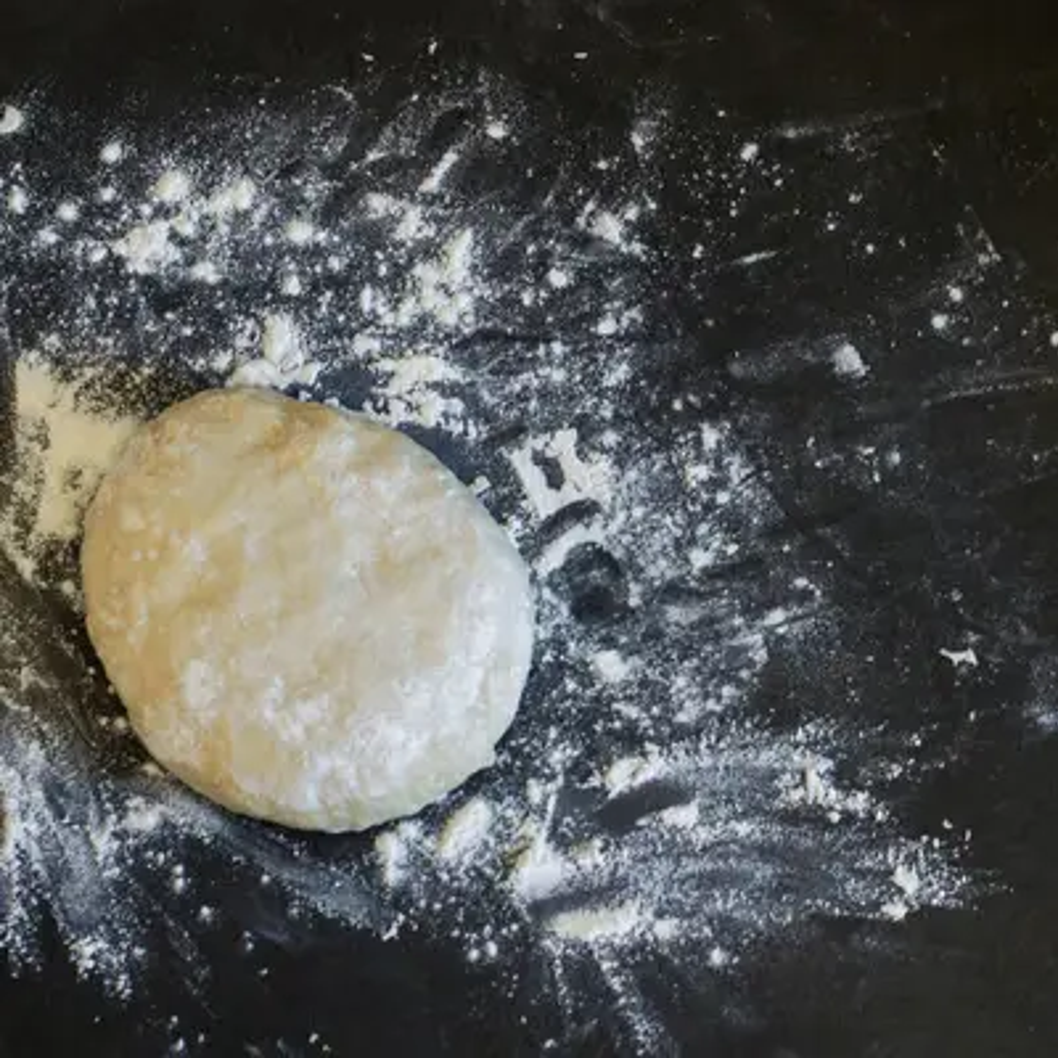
the flour dusted dough at 305,612 distance to camera	82.2 cm
the flour dusted dough at 305,612 width	13.7 cm
